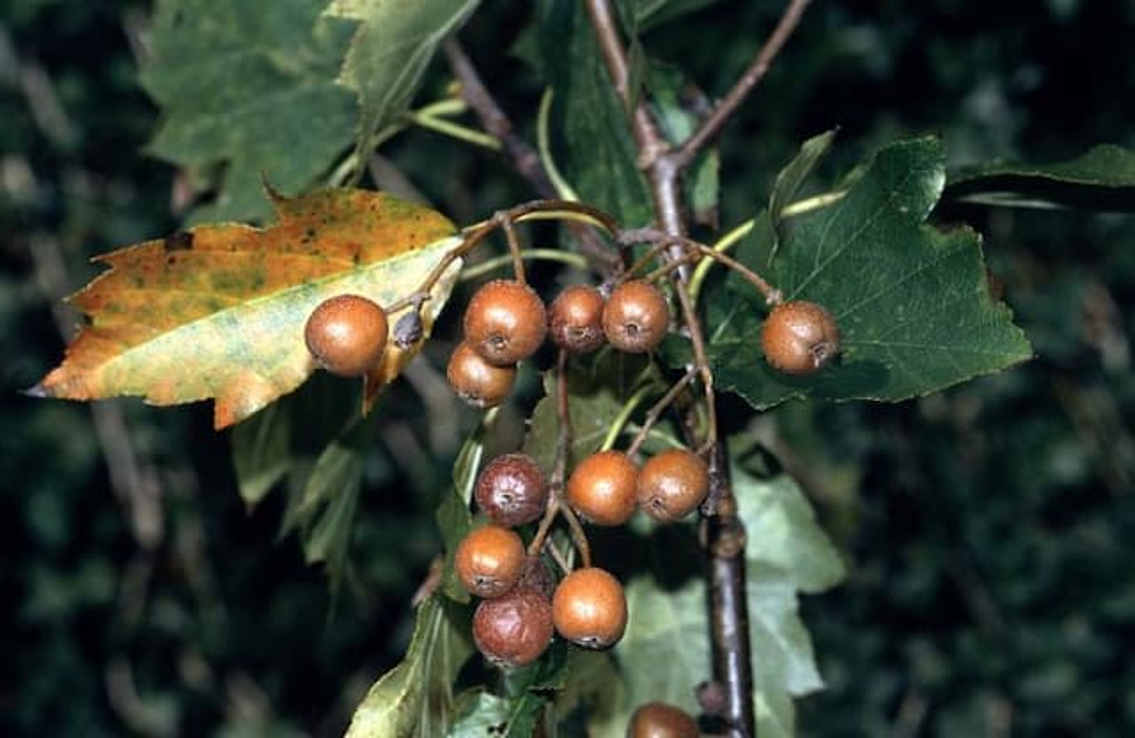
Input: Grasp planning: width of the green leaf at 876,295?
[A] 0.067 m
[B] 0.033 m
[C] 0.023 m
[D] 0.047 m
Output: [D]
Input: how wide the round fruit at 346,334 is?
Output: 0.013 m.
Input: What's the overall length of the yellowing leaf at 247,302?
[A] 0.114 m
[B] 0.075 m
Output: [B]
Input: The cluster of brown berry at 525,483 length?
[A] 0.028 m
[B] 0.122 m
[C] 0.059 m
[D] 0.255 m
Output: [C]
